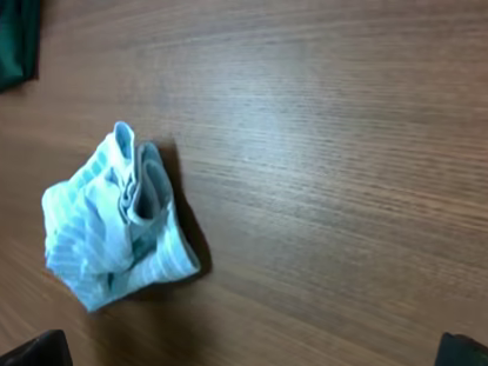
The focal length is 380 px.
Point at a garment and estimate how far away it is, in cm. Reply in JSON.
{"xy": [118, 248], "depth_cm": 29.7}
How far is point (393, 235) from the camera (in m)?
0.217
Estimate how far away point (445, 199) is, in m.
0.203
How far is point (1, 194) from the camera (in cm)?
47.2
